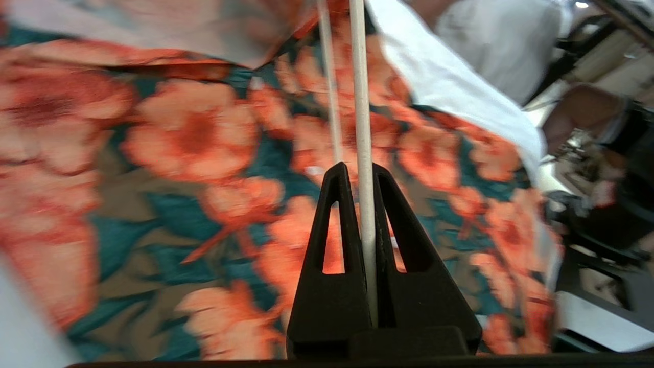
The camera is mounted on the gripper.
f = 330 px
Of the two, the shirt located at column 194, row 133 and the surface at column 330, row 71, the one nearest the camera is the shirt located at column 194, row 133.
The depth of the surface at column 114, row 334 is 19 centimeters.
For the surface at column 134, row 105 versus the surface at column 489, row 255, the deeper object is the surface at column 489, row 255.
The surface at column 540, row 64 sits 115 centimeters from the camera.
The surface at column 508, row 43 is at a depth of 112 centimeters.
